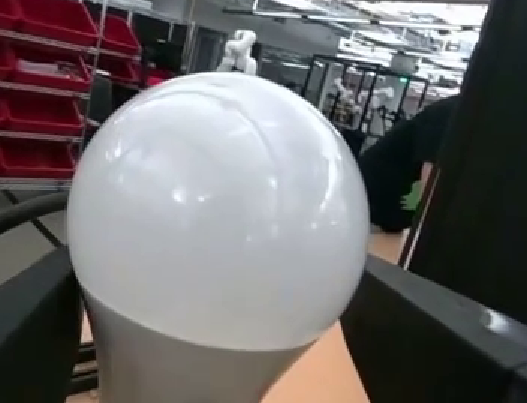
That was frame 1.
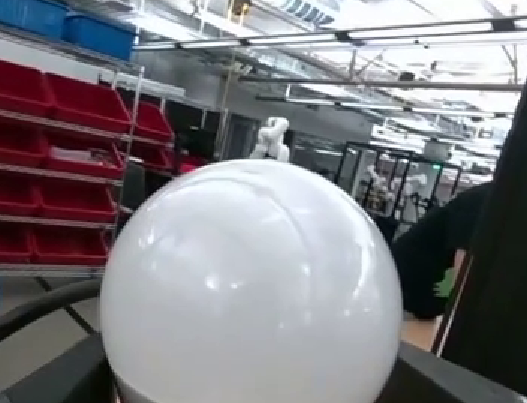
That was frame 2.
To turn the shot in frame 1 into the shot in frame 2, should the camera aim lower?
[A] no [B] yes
[A]
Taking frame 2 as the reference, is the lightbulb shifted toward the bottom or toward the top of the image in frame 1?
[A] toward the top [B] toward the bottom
[A]
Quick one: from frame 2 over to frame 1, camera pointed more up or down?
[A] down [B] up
[A]
